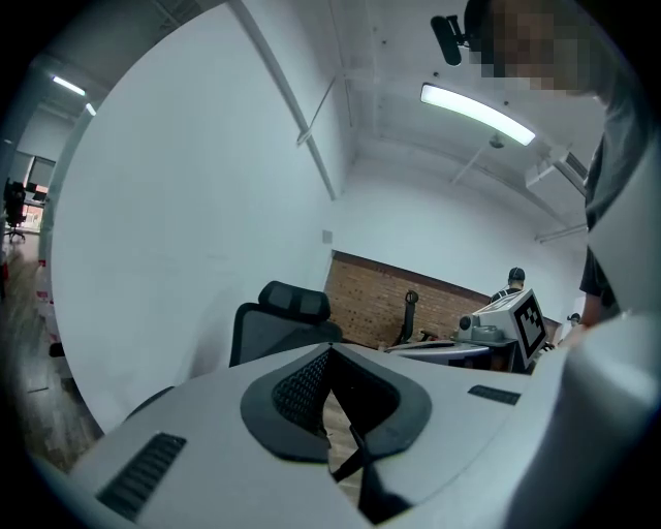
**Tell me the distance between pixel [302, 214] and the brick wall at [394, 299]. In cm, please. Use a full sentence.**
As the crow flies, pixel [302, 214] to the brick wall at [394, 299] is 179 centimeters.

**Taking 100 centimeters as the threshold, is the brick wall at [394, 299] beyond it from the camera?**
yep

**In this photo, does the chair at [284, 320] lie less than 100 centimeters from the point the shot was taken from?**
yep

